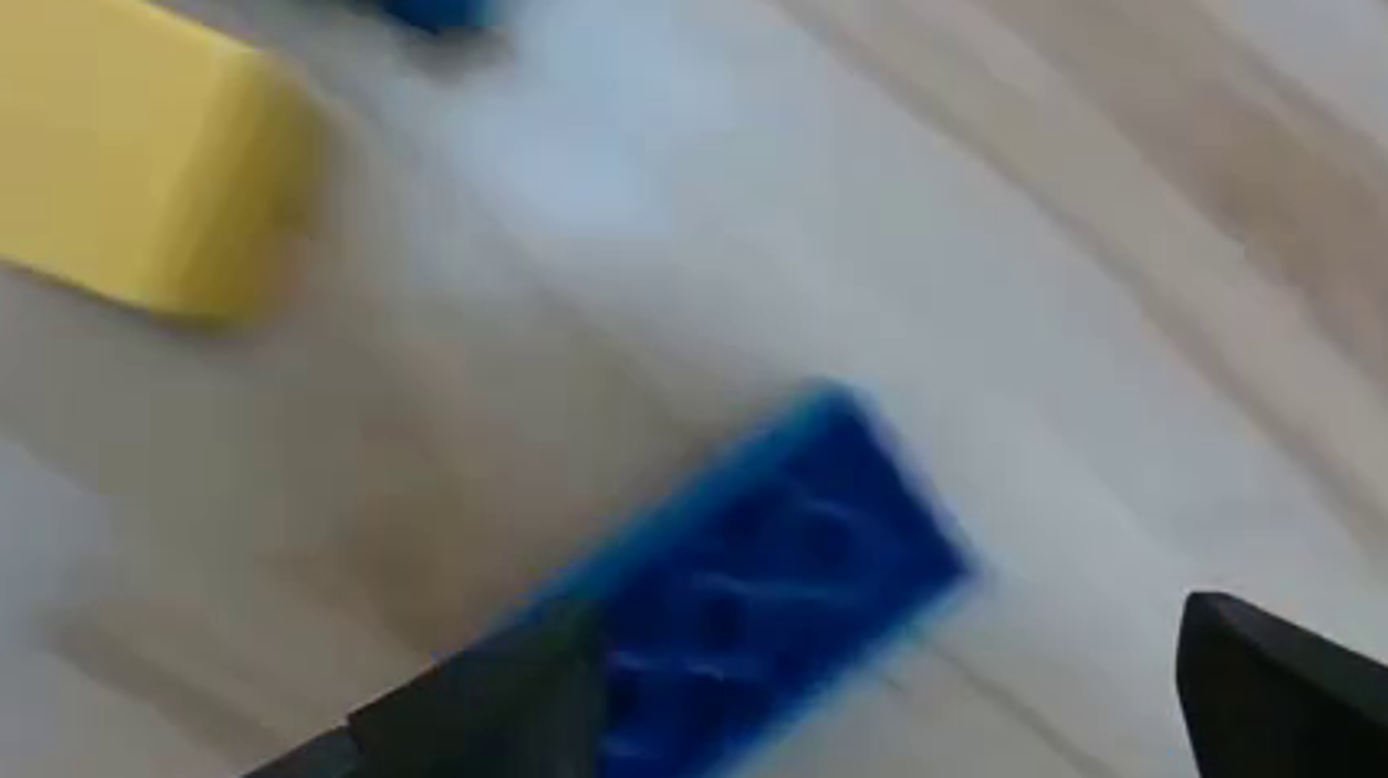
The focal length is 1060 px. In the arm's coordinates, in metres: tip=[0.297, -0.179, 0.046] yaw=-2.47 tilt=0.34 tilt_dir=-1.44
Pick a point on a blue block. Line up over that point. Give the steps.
Blue block: pixel (760, 603)
Going straight down, the gripper lands at: (837, 593)
Error right in the picture ~ -0.010 m
Error up in the picture ~ -0.001 m
Picture right, in the arm's axes = (cos(yaw), sin(yaw)) = (cos(-2.47), sin(-2.47)) = (-0.783, -0.622)
Picture up, in the arm's axes = (-sin(yaw), cos(yaw)) = (0.622, -0.783)
Move = error right * picture right + error up * picture up = -0.010 * (-0.783, -0.622) + (-0.001) * (0.622, -0.783) = (0.007, 0.007) m
New position = tip + move = (0.297, -0.179) + (0.007, 0.007) = (0.304, -0.172) m
Distance to move = sqrt(0.007**2 + 0.007**2) = 0.010 m
Lined up before the move (within 0.02 m)? 0.010 < 0.02, so yes
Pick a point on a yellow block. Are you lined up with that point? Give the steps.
Yellow block: pixel (86, 122)
Going straight down, the gripper lands at: (837, 593)
Error right in the picture ~ -0.081 m
Error up in the picture ~ 0.053 m
Picture right, in the arm's axes = (cos(yaw), sin(yaw)) = (cos(-2.47), sin(-2.47)) = (-0.783, -0.622)
Picture up, in the arm's axes = (-sin(yaw), cos(yaw)) = (0.622, -0.783)
Move = error right * picture right + error up * picture up = -0.081 * (-0.783, -0.622) + 0.053 * (0.622, -0.783) = (0.096, 0.009) m
New position = tip + move = (0.297, -0.179) + (0.096, 0.009) = (0.393, -0.170) m
Distance to move = sqrt(0.096**2 + 0.009**2) = 0.096 m
Lined up (within 0.02 m)? 0.096 >= 0.02, so no
